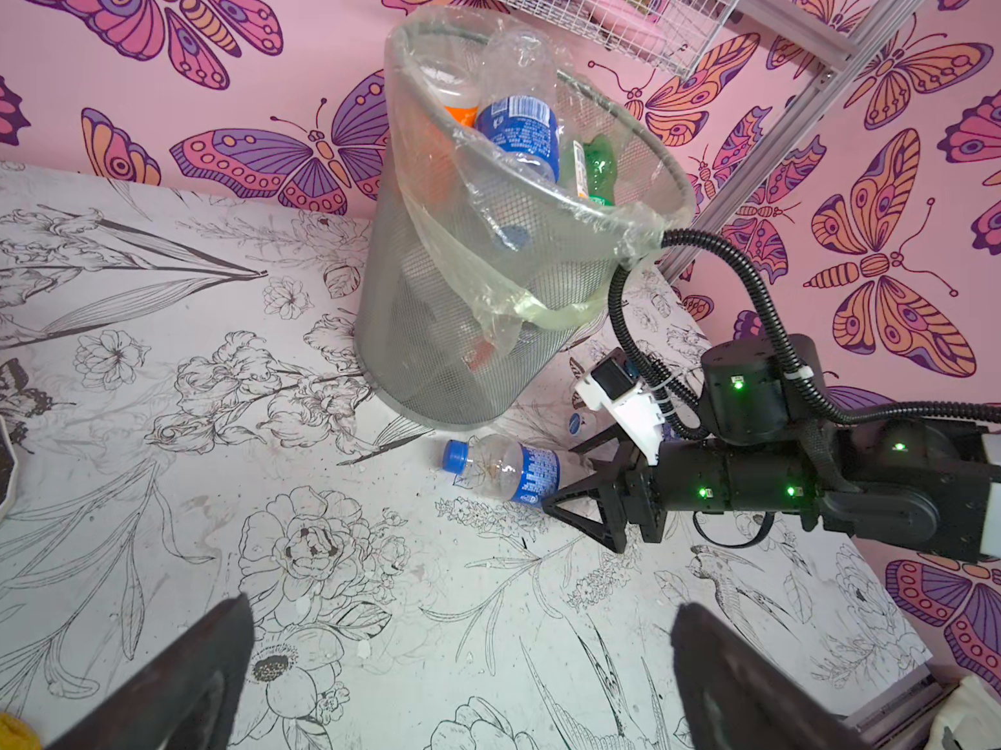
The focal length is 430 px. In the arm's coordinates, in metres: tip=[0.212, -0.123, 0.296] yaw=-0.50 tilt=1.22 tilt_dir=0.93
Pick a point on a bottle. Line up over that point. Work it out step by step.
Bottle: at (516, 472)
Going straight down, the gripper lands at: (310, 739)
Gap right in the image ≈ 0.149 m
Gap up in the image ≈ 0.198 m
Image right, in the arm's axes = (cos(yaw), sin(yaw)) = (cos(-0.50), sin(-0.50)) = (0.878, -0.479)
Image up, in the arm's axes = (-sin(yaw), cos(yaw)) = (0.479, 0.878)
Move = gap right × image right + gap up × image up = 0.149 × (0.878, -0.479) + 0.198 × (0.479, 0.878) = (0.226, 0.102) m
Target = tip + move = (0.212, -0.123) + (0.226, 0.102) = (0.438, -0.021) m
Distance to move = √(0.226² + 0.102²) = 0.248 m
Lined up already (within 0.02 m)? 0.248 ≥ 0.02, so no
